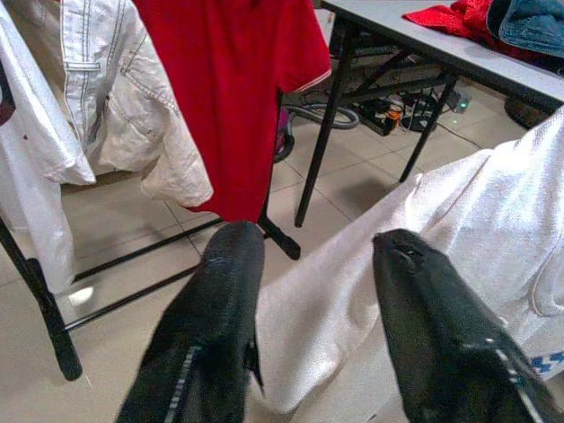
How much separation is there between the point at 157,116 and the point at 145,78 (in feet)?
0.22

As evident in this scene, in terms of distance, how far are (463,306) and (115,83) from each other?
2.075 feet

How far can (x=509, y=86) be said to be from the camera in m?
0.60

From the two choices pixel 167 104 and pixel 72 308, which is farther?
pixel 72 308

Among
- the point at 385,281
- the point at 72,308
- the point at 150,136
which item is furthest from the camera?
the point at 72,308

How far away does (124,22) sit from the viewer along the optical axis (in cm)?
51.5

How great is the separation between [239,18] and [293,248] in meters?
0.66

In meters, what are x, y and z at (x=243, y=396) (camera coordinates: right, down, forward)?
(-0.007, 0.035, 0.067)

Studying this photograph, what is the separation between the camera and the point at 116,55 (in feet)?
1.78

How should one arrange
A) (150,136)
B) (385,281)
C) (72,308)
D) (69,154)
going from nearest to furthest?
(385,281) < (69,154) < (150,136) < (72,308)

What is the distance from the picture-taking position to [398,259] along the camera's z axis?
82 mm

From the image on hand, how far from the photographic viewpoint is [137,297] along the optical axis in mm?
936

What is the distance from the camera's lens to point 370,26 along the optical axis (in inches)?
29.54

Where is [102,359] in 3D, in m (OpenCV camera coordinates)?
(-0.413, 0.342, 0.832)

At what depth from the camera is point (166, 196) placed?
747mm

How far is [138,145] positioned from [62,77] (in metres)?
0.15

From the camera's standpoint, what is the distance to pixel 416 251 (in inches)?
3.25

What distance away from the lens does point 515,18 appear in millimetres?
675

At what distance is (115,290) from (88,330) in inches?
4.60

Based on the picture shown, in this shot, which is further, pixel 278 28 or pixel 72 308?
pixel 72 308

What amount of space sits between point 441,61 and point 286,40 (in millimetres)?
297

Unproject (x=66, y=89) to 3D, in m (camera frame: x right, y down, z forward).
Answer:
(-0.308, -0.175, 0.519)

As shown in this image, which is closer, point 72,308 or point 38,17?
point 38,17
